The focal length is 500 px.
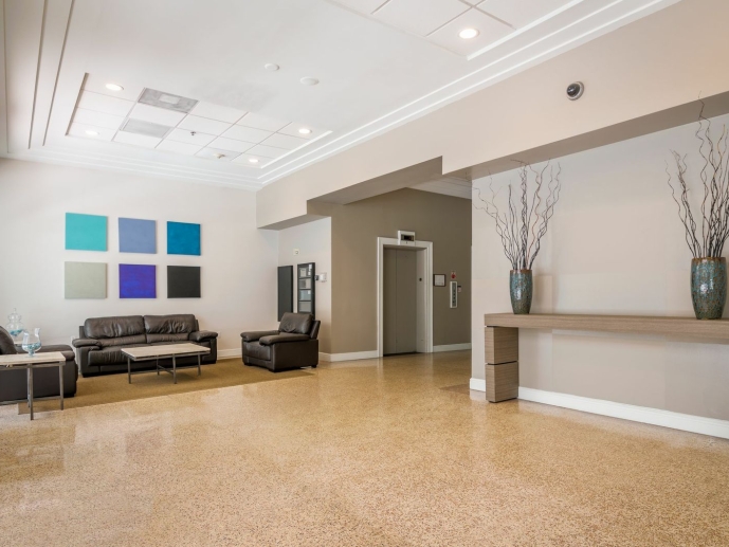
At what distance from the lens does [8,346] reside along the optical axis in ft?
19.5

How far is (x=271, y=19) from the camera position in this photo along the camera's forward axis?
4306 mm

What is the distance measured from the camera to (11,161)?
821 centimetres

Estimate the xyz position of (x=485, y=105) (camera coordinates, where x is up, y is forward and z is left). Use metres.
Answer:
(1.84, 5.43, -1.32)

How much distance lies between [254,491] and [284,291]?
7241 millimetres

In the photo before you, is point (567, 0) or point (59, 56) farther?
point (59, 56)

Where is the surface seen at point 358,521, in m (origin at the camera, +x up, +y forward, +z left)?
(-1.38, 2.78, 0.03)

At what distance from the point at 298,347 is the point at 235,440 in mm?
3910

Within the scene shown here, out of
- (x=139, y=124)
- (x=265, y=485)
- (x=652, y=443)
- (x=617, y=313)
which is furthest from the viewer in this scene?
(x=139, y=124)

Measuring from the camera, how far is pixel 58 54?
4.87 metres

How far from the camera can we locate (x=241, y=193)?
10407mm

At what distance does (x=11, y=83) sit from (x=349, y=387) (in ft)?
16.9

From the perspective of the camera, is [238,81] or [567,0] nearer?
[567,0]

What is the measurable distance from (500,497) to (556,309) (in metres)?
2.91

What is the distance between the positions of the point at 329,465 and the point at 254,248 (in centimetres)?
734

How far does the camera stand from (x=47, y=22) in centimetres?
430

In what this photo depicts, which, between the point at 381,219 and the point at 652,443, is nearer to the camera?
the point at 652,443

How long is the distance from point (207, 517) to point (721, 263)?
4.14 m

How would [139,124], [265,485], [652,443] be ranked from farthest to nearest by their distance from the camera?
[139,124], [652,443], [265,485]

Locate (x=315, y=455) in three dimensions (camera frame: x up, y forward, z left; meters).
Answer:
(-1.41, 3.90, 0.37)

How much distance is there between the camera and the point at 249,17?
4.29 meters

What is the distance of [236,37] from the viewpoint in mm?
4633

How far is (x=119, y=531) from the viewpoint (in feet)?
8.93
